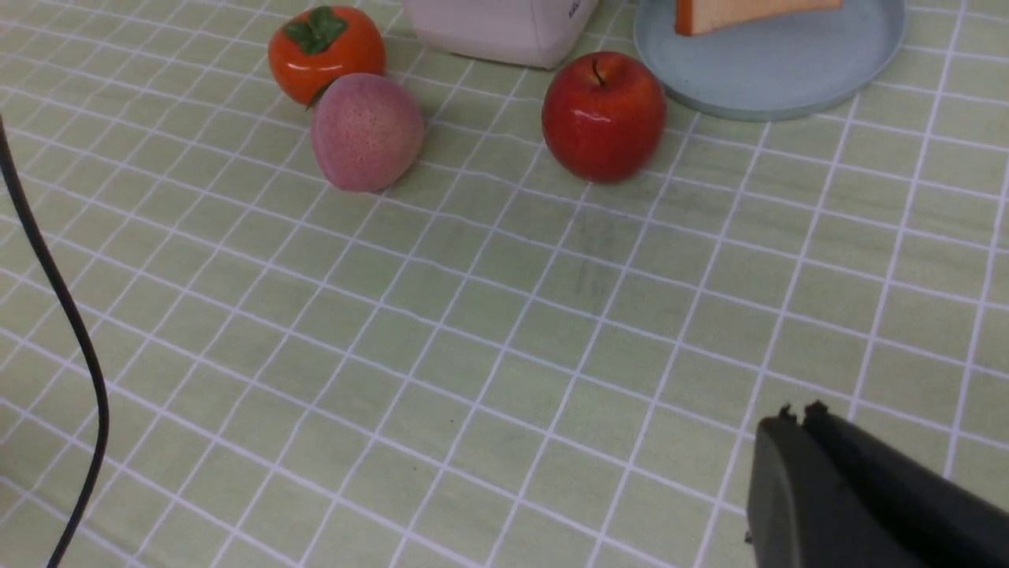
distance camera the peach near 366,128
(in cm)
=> 47.7
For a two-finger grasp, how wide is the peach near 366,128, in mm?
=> 77
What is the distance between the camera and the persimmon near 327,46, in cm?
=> 54.3
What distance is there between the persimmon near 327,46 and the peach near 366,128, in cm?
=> 11.0
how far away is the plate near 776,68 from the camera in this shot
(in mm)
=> 514
